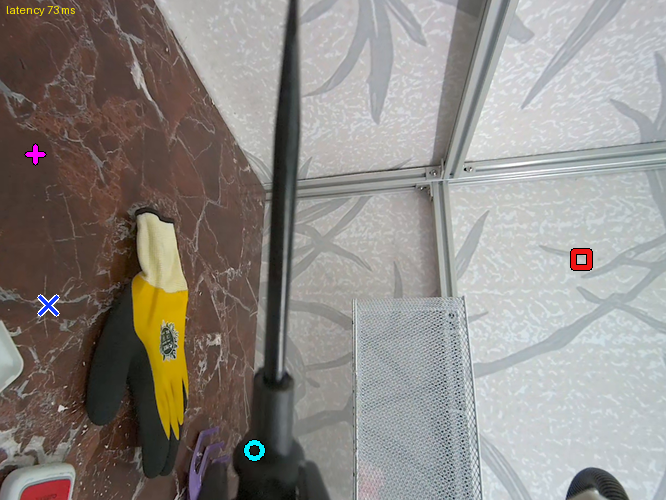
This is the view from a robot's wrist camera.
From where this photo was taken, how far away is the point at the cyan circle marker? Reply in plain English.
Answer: From the lens, the point at the cyan circle marker is about 7.5 centimeters away.
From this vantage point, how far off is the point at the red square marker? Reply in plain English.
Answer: From the lens, the point at the red square marker is about 73.8 centimeters away.
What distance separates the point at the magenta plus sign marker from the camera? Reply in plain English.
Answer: The camera is separated from the point at the magenta plus sign marker by 24.2 centimeters.
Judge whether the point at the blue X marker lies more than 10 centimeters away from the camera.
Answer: yes
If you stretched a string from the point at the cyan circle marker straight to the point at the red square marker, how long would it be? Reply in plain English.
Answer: Straight-line distance, the point at the cyan circle marker to the point at the red square marker: 79.8 centimeters.
